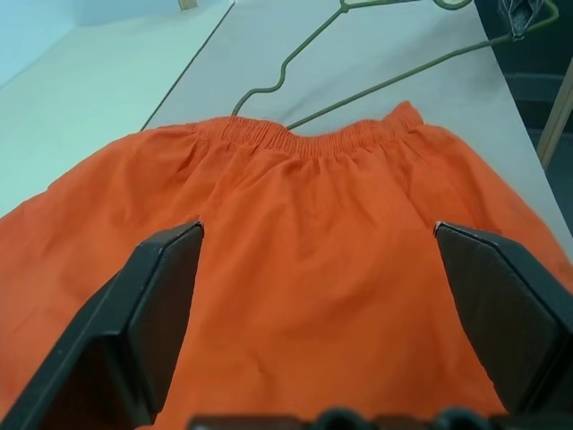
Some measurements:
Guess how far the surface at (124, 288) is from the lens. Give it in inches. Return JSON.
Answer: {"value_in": 2.6}
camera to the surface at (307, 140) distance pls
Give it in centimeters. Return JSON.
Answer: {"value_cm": 29.8}
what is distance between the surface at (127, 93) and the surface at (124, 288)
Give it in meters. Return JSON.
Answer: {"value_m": 0.487}
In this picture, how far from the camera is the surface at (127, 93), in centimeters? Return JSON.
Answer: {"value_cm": 47.9}
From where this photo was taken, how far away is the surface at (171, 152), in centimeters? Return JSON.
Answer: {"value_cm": 31.1}
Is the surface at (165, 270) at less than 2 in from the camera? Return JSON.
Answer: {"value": false}
